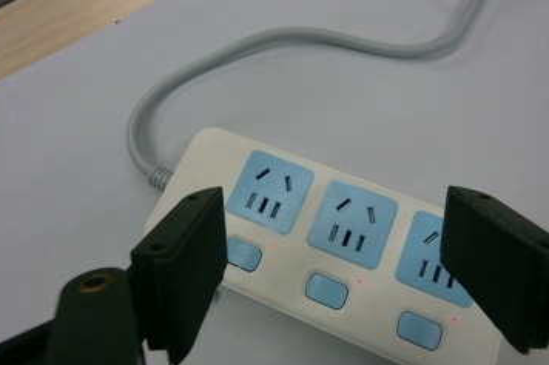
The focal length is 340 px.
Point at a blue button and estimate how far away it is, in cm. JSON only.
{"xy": [327, 291], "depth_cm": 14.6}
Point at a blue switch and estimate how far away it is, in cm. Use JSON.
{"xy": [244, 253], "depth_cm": 15.3}
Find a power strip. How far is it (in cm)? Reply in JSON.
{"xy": [333, 239], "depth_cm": 15.2}
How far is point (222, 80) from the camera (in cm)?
21.9
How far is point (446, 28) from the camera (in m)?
0.225
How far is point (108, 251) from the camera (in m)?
0.187
